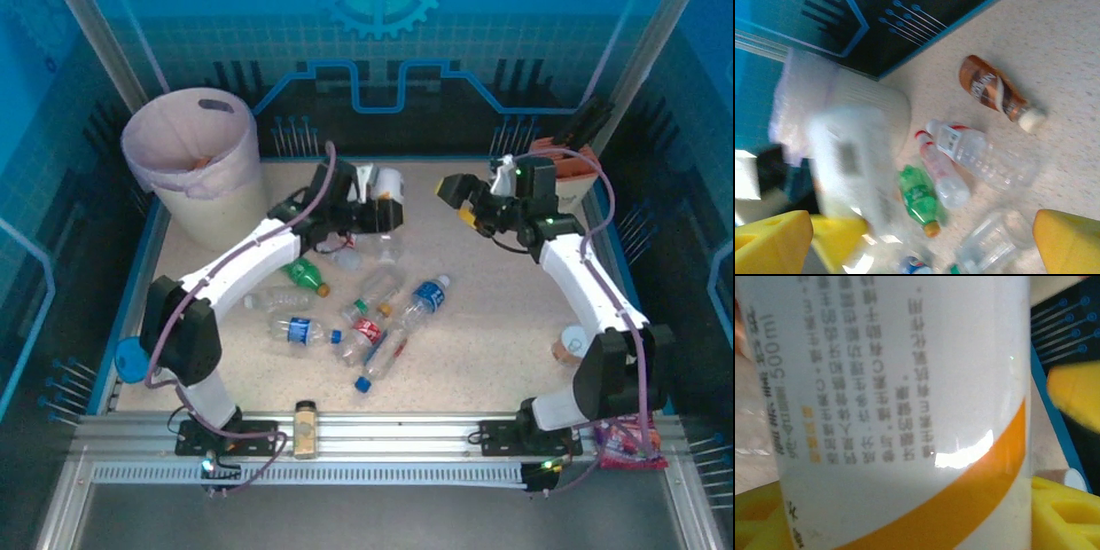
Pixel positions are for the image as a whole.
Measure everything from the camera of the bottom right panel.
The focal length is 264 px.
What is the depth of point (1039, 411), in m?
0.57
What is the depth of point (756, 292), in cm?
4.6
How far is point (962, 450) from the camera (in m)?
0.05
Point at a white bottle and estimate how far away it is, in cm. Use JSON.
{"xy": [901, 363], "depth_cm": 4.6}
